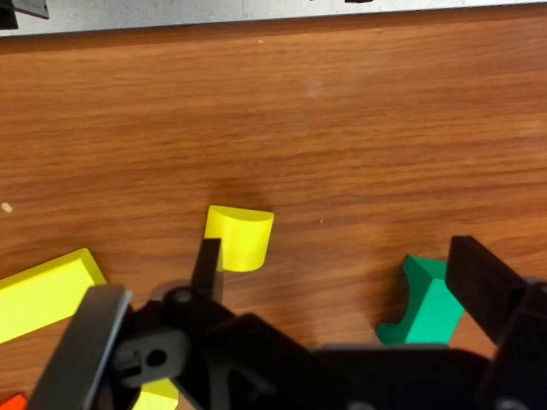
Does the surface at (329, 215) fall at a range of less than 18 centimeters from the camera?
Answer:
No.
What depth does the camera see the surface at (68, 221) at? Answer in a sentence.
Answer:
The z-distance from the camera to the surface at (68, 221) is 23.3 centimeters.
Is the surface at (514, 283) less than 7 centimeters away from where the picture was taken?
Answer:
No.
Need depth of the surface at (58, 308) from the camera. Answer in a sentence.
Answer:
The camera sees the surface at (58, 308) at a depth of 23.2 centimeters.
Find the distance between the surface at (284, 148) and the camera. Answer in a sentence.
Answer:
The distance between the camera and the surface at (284, 148) comes out to 23.9 centimeters.
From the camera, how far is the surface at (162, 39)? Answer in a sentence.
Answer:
From the lens, the surface at (162, 39) is about 21.0 centimeters away.
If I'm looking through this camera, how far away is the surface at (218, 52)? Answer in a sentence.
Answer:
The surface at (218, 52) appears at a camera distance of 21.5 centimeters.
